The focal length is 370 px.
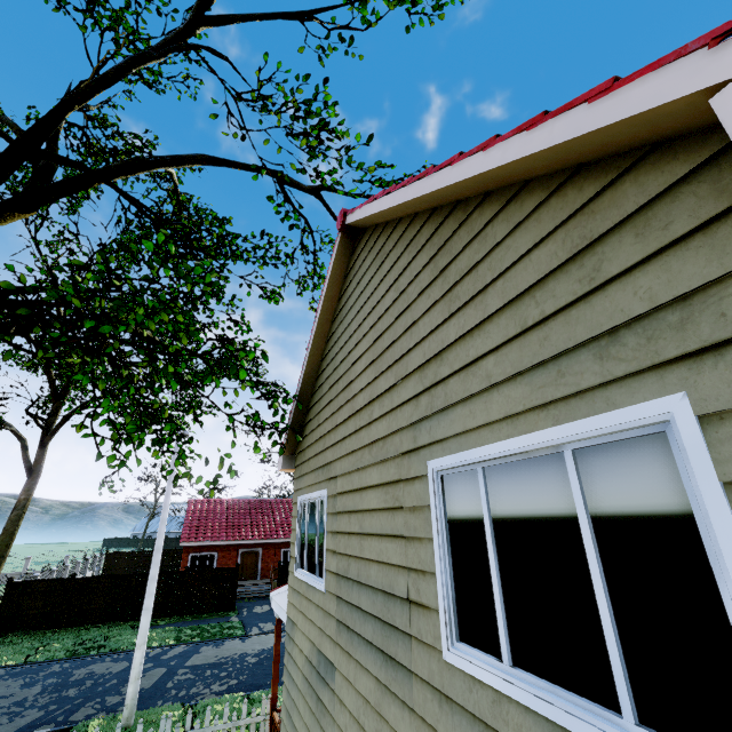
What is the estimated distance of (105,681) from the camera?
43.8 ft

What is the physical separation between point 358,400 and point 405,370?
1332 mm

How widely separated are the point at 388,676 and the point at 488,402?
2.76 meters

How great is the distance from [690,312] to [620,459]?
28.2 inches

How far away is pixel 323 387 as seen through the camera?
6.74 meters

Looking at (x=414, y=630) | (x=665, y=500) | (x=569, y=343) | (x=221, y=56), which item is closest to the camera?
(x=665, y=500)

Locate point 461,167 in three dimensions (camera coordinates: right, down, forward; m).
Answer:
(0.73, -1.51, 2.79)

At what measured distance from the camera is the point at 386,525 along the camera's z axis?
12.3 ft

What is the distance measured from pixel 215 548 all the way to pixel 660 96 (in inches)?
1338

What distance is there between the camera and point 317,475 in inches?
250

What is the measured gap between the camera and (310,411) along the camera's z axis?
7.41m

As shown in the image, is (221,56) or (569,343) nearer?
(569,343)

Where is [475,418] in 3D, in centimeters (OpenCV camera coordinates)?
(80, 38, 268)

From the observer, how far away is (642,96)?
1.54 metres

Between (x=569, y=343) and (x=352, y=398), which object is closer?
(x=569, y=343)

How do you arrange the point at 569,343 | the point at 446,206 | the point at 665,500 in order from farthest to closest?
the point at 446,206 > the point at 569,343 > the point at 665,500

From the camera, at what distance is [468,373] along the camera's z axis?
9.30 ft

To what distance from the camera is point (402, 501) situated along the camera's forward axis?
3.51 m

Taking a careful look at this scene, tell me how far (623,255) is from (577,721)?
7.32 feet

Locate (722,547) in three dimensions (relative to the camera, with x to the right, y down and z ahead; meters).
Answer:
(1.29, 0.65, 1.32)

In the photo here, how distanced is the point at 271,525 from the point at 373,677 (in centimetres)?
3119

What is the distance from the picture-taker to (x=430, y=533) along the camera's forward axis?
3.00 meters

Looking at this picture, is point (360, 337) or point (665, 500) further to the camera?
point (360, 337)
